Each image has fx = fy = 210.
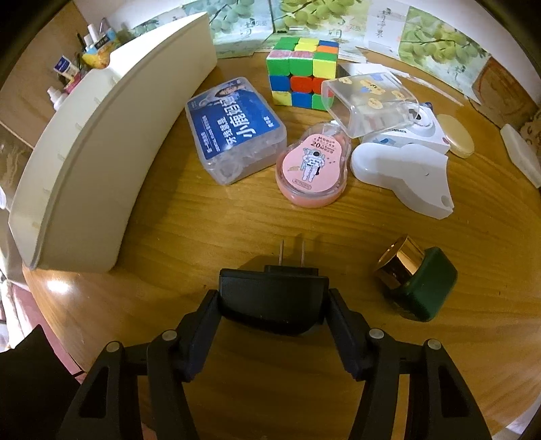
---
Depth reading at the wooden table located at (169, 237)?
14 cm
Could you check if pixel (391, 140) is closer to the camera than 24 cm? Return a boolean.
True
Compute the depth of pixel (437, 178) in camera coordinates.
11 cm
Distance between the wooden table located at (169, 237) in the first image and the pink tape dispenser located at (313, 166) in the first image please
12 cm
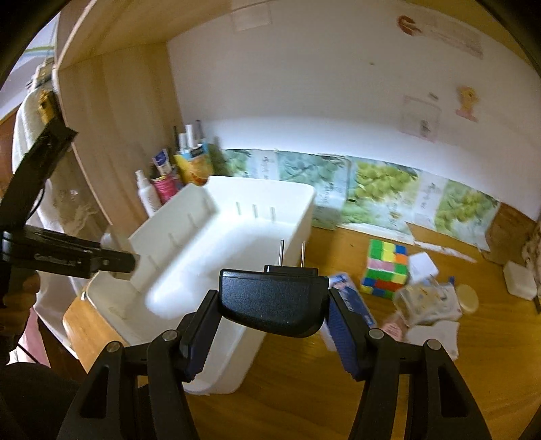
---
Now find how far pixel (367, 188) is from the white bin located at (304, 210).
21 cm
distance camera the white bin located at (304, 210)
27 cm
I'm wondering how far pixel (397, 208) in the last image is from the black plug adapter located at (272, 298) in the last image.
40 cm
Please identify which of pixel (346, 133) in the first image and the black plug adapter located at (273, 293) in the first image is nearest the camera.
The black plug adapter located at (273, 293) in the first image
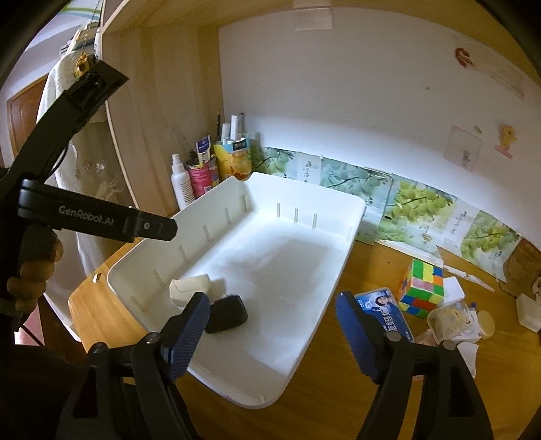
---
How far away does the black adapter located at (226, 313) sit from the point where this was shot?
23 cm
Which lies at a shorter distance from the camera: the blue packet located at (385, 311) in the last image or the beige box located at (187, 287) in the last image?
The blue packet
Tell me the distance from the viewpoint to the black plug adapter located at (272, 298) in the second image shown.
10 cm
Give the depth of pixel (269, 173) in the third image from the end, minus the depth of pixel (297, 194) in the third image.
-21 cm
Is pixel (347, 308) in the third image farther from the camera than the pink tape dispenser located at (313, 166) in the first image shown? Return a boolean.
False
